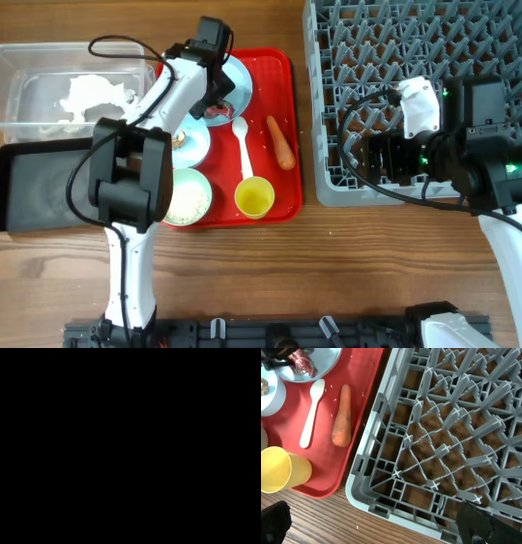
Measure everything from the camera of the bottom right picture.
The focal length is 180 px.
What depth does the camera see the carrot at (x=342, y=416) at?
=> around 0.332m
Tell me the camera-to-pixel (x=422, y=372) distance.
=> around 0.360m
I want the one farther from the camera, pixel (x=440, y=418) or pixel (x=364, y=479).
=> pixel (x=440, y=418)
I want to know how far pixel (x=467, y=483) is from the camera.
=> around 0.320m
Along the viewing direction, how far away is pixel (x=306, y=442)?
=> around 0.354m
